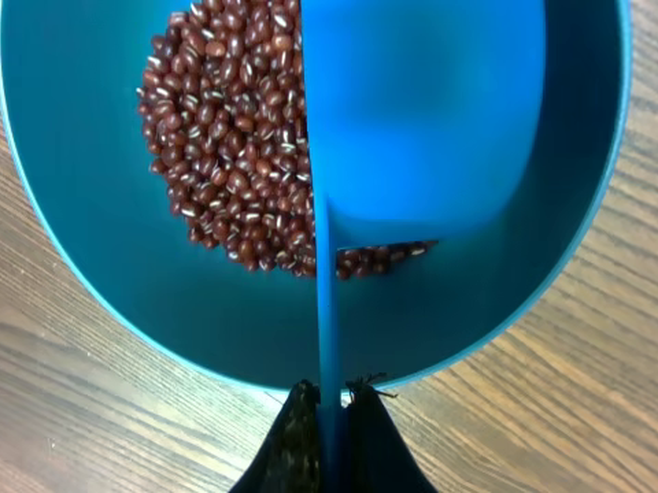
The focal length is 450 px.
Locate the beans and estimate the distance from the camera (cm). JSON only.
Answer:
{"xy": [235, 130], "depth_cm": 16.8}

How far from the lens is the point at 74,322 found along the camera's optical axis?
0.278 m

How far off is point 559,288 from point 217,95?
177 millimetres

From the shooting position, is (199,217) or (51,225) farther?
(199,217)

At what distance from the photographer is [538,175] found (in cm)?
13.1

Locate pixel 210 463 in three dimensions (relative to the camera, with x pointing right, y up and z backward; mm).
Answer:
(-75, -138, -285)

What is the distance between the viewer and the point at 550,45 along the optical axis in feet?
0.416

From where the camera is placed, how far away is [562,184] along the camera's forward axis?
0.117 metres

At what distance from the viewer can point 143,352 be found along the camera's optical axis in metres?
0.273

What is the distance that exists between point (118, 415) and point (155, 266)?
178 millimetres

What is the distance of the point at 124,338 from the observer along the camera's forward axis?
0.273 metres

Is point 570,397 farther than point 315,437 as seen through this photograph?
Yes

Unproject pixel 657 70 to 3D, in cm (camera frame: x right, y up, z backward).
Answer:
(13.8, 7.4, -17.9)

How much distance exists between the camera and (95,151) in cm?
15.7

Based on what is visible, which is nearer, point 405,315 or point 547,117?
point 547,117

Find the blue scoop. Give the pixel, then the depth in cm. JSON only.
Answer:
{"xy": [427, 130], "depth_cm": 13.9}

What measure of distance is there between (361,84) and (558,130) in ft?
0.196

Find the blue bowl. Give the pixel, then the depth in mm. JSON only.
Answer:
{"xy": [92, 280], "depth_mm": 143}

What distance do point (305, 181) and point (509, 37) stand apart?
83 millimetres

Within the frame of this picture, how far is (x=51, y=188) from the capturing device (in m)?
0.142
